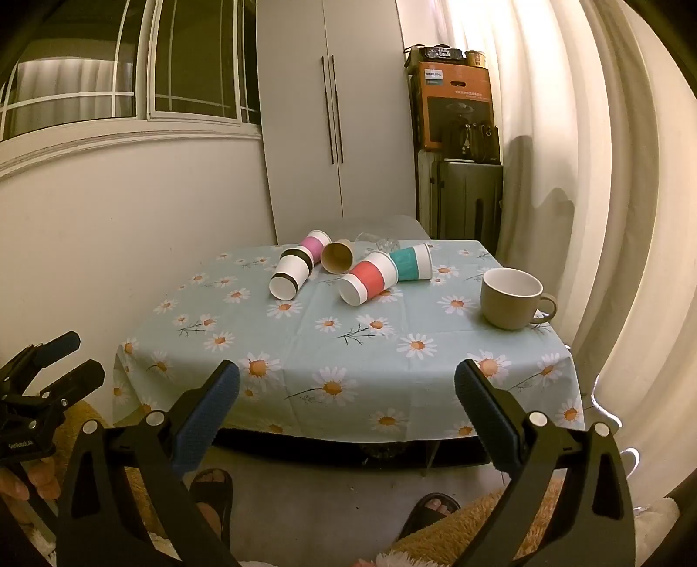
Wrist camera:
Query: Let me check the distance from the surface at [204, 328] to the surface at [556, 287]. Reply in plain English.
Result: Approximately 120.5 centimetres.
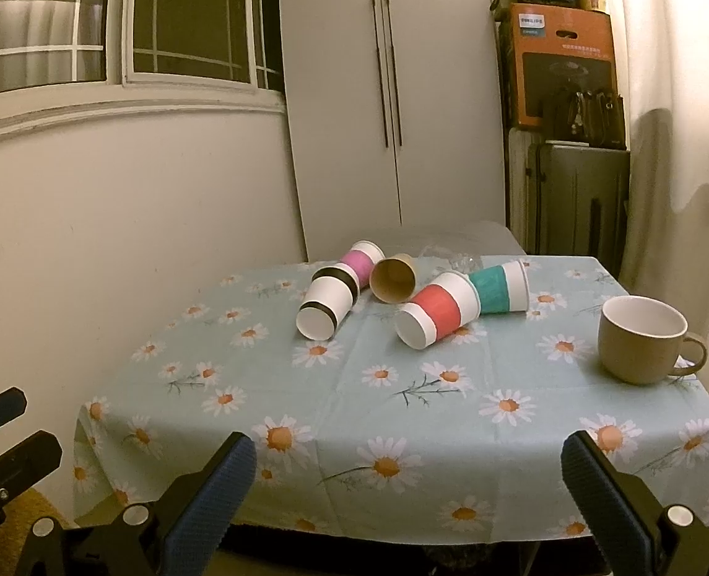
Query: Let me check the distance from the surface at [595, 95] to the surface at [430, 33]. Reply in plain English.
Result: Approximately 81.3 centimetres.
